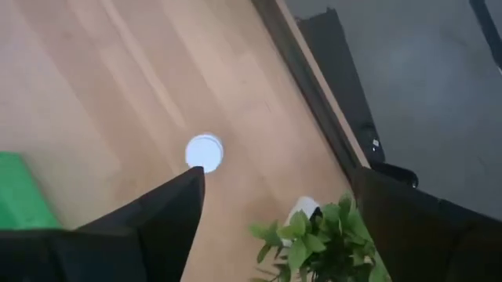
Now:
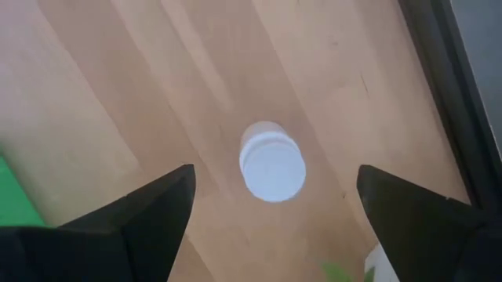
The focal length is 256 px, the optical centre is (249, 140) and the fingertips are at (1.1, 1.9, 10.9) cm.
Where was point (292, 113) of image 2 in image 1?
[223, 126]
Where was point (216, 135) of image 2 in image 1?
[174, 144]
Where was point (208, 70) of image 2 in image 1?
[167, 100]
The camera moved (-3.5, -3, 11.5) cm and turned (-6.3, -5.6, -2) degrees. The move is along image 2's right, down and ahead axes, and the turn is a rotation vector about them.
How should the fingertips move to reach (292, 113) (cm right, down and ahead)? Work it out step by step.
In image 1: (223, 126)
Lens distortion: small
With the camera's turn undone = (223, 126) rotated by (6.3, 5.6, 2) degrees = (249, 97)
Shift in x = 249 - 292 = -43 px
Pixels from centre = 249 - 249 = 0 px
Depth = (focal length · move right - pixels from centre · move ahead) / shift = (256 · (-3.5) - 0 · 11.5) / (-43) = (-896 - 0) / (-43) = -896 / (-43) = 20.8 cm
Right of the camera = (x - centre x) · depth / focal length = (292 - 249) · 20.8 / 256 = 3.5 cm
Down from the camera = (y - centre y) · depth / focal length = (113 - 140) · 20.8 / 256 = -2.2 cm
Offset = (right, down, depth) - fingertips = (3.5, -2.2, 20.8) - (1.1, 1.9, 10.9) = (2.4, -4.1, 9.9) cm
Between the fingers? no
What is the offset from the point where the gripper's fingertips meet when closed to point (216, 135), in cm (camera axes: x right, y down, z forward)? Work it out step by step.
In image 1: (174, 144)
Lens distortion: small
With the camera's turn undone = (174, 144) rotated by (6.3, 5.6, 2) degrees = (201, 114)
Shift in y = 114 - 135 = -21 px
Pixels from centre = 114 - 140 = -26 px
Depth = (focal length · move down - pixels from centre · move ahead) / shift = (256 · (-3) - (-26) · 11.5) / (-21) = (-768 - (-299)) / (-21) = -469 / (-21) = 22.3 cm
Right of the camera = (x - centre x) · depth / focal length = (216 - 249) · 22.3 / 256 = -2.9 cm
Down from the camera = (y - centre y) · depth / focal length = (135 - 140) · 22.3 / 256 = -0.4 cm
Offset = (right, down, depth) - fingertips = (-2.9, -0.4, 22.3) - (1.1, 1.9, 10.9) = (-4.0, -2.3, 11.4) cm
Between the fingers? no
